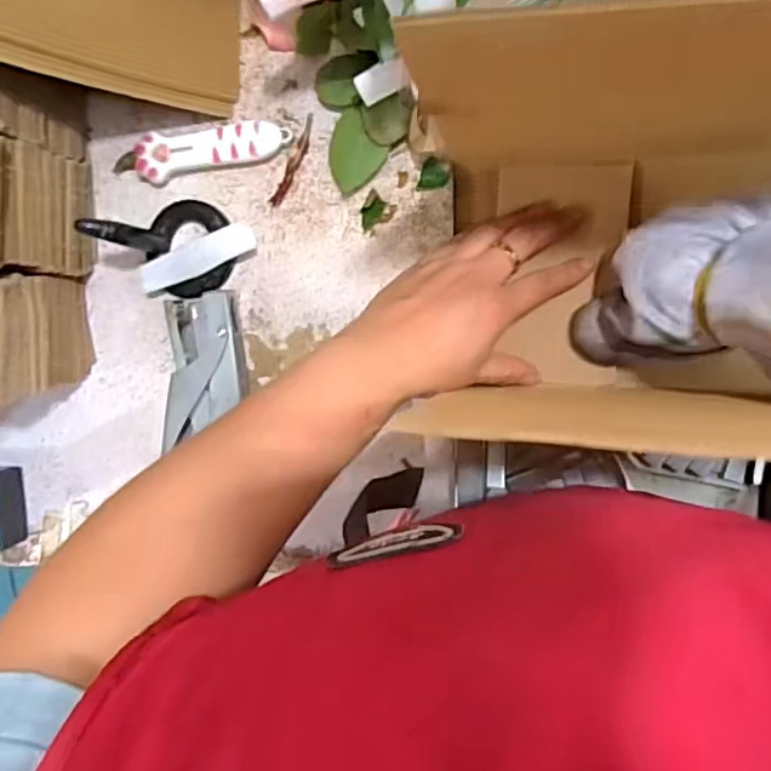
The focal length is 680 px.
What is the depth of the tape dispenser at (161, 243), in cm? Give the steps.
Edge pixels: (75, 223), (255, 248)
Real size parallel to the image plane ≈ 12.6 cm
Apparent size = √((255 - 75)² + (248 - 223)²) = 182 px
Depth = focal length × real size / apparent size = 680 × 12.6 / 182 = 47.1 cm
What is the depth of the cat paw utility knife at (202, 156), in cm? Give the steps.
Edge pixels: (115, 165), (292, 141)
Real size parallel to the image plane ≈ 12.9 cm
Apparent size = √((292 - 115)² + (165 - 141)²) = 179 px
Depth = focal length × real size / apparent size = 680 × 12.9 / 179 = 49.0 cm
